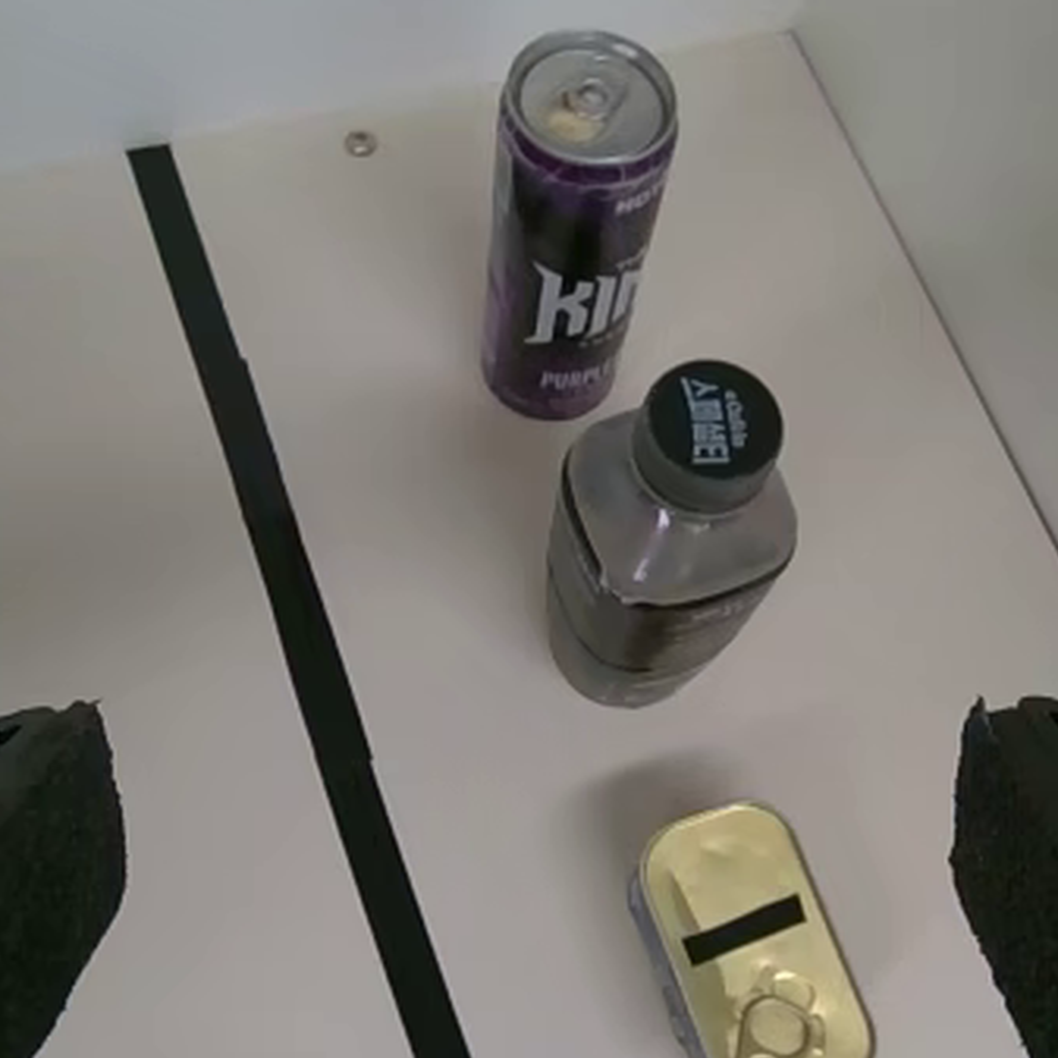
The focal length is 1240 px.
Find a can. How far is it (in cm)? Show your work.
Pixel: (585, 102)
Endpoints: (495, 219), (651, 231)
Span in the image = sqrt((651 - 495)**2 + (231 - 219)**2) = 156 px
Actual span ~ 5.3 cm
Distance from the camera = focal length * actual span / span in the image = 1240 * 5.3 / 156 = 42.1 cm
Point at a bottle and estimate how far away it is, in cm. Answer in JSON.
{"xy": [670, 541], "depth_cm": 35.7}
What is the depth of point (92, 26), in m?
0.47
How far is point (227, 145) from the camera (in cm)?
53.9
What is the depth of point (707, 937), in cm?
40.8
